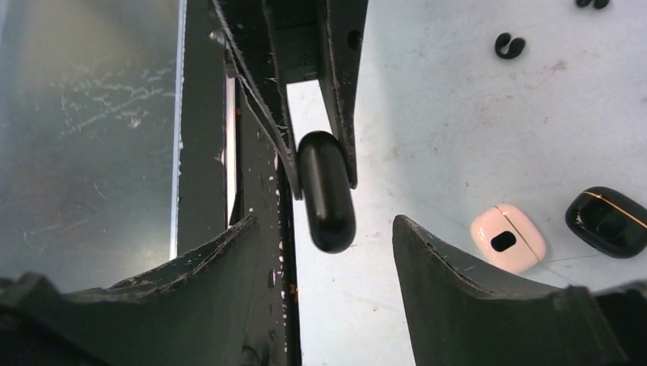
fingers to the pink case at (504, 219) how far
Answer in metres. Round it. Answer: 0.18 metres.
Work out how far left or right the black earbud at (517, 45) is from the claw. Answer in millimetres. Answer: 180 millimetres right, more or less.
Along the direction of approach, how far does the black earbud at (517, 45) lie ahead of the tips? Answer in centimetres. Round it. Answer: Estimated 21 centimetres.
